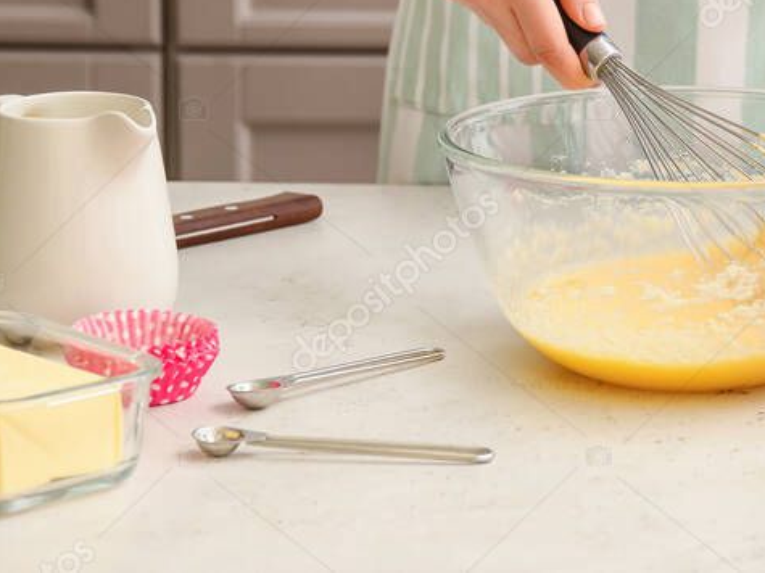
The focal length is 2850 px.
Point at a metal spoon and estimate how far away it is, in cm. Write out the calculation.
Location: (417, 451)
Edges: (190, 435), (490, 457)
Apparent size = √((490 - 190)² + (457 - 435)²) = 301 px
Physical size ≈ 13.6 cm
Depth = focal length · physical size / apparent size = 2850 · 13.6 / 301 = 128.8 cm
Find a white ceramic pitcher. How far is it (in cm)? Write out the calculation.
Location: (73, 205)
Edges: (37, 94), (105, 308)
Apparent size = √((105 - 37)² + (308 - 94)²) = 225 px
Physical size ≈ 11.0 cm
Depth = focal length · physical size / apparent size = 2850 · 11.0 / 225 = 139.3 cm
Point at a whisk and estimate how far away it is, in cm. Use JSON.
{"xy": [704, 156], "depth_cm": 150.4}
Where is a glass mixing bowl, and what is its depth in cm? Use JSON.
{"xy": [678, 237], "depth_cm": 137.1}
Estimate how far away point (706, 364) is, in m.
1.354
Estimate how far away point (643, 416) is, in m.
1.346
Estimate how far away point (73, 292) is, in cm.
139.5
